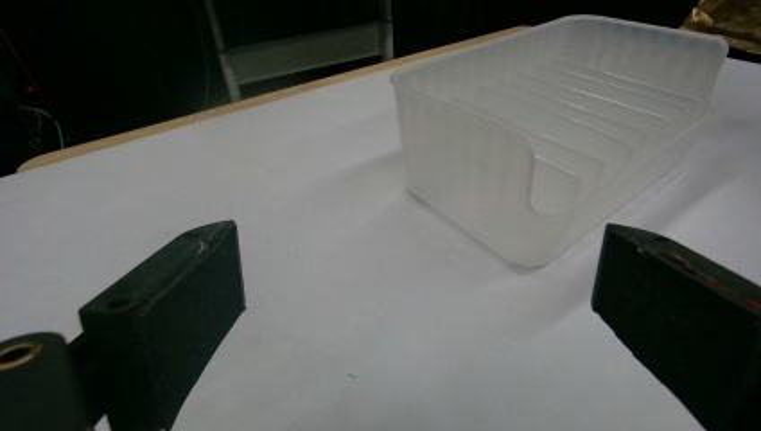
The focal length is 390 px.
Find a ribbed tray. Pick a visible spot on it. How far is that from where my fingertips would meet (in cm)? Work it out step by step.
Where the fingertips would meet: pixel (413, 241), depth ≈ 11.4 cm
Ribbed tray: pixel (559, 126), depth ≈ 28.8 cm
Forward = object depth − fingertip depth = 28.8 − 11.4 = 17.4 cm
Right of the fingertips ≈ 12.3 cm
Down from the fingertips ≈ -7.4 cm
Distance = √(forward² + right² + down²) = √(17.4² + 12.3² + (-7.4)²) = 22.6 cm
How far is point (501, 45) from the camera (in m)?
0.320
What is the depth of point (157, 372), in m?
0.063
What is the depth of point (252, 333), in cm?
22.2
